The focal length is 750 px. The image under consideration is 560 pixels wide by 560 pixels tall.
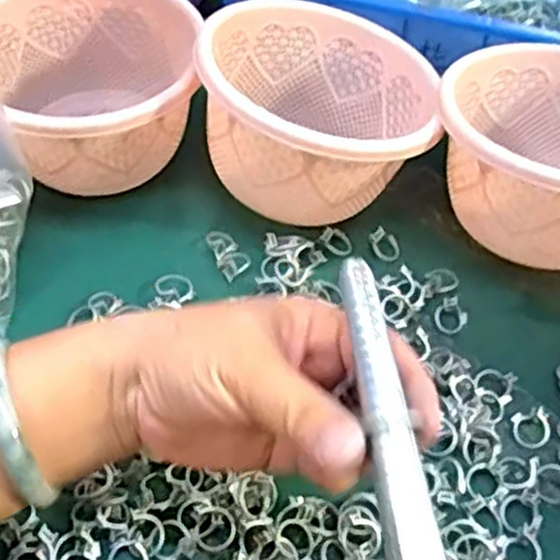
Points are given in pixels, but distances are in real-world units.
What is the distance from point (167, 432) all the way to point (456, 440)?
161 millimetres

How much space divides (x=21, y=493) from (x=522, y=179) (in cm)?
28.6

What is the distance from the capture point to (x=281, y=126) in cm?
39.5

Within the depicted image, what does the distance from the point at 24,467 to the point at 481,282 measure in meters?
0.292

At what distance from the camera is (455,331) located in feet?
1.424

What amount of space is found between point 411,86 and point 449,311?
147 millimetres

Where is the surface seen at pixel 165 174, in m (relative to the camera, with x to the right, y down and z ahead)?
(-0.075, -0.069, 0.490)

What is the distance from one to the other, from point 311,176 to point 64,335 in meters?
0.176

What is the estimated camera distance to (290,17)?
0.483 meters

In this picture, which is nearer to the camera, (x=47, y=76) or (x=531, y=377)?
(x=531, y=377)

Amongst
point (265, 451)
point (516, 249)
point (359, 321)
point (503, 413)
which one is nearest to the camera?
point (359, 321)

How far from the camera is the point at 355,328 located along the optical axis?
0.271 meters

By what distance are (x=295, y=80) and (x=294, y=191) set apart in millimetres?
120

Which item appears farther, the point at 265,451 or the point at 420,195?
the point at 420,195

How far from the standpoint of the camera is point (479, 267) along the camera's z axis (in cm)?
47.0

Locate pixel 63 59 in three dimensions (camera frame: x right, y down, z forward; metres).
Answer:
(-0.151, -0.154, 0.517)

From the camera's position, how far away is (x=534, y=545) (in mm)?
347

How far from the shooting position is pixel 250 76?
499 mm

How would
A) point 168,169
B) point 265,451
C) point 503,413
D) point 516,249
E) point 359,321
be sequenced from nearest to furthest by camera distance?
1. point 359,321
2. point 265,451
3. point 503,413
4. point 516,249
5. point 168,169

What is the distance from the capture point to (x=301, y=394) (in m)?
0.263

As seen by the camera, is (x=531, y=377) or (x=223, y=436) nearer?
(x=223, y=436)

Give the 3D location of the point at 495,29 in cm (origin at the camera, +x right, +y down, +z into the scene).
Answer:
(14.4, -16.7, 49.9)

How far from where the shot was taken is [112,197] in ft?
1.597
